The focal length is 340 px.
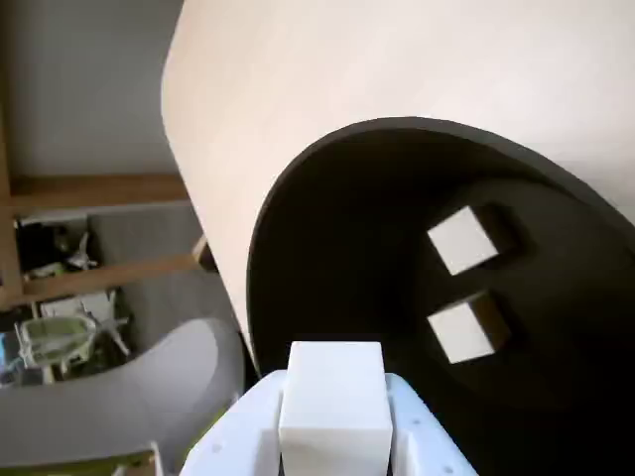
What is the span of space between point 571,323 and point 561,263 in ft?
0.087

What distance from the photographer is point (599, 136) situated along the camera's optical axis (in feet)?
0.429

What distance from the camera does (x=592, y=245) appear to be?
0.139 m

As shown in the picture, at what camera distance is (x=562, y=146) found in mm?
140

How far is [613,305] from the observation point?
137 millimetres

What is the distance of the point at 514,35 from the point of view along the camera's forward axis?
0.481 ft

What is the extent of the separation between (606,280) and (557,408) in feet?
0.204

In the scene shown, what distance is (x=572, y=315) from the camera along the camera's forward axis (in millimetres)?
147

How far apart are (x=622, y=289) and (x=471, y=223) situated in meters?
0.061

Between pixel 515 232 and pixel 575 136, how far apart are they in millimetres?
44

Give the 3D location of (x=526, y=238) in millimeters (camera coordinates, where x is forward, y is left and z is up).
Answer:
(156, -106, 10)

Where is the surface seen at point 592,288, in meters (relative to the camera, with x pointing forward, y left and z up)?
(0.141, -0.124, -0.011)

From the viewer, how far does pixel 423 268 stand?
0.192 metres

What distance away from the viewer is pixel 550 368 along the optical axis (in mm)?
155

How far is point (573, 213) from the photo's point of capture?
14.2 centimetres

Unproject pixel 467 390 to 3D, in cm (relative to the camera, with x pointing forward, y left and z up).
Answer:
(18.2, -9.4, -6.8)

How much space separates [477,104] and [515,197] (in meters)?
0.047
